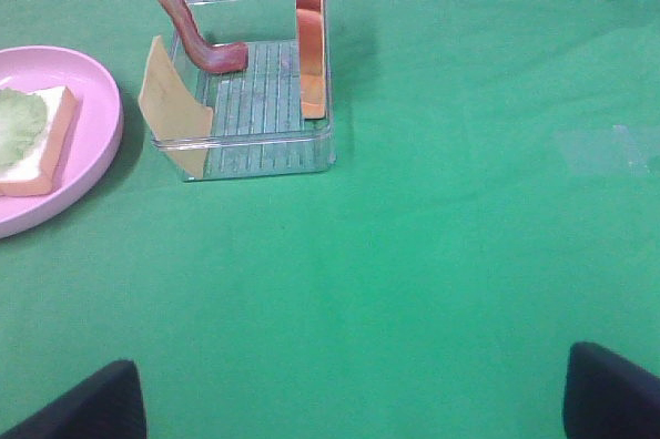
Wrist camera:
Are the gripper fingertips closer than 20 centimeters to the slice @ (30, 176)?
no
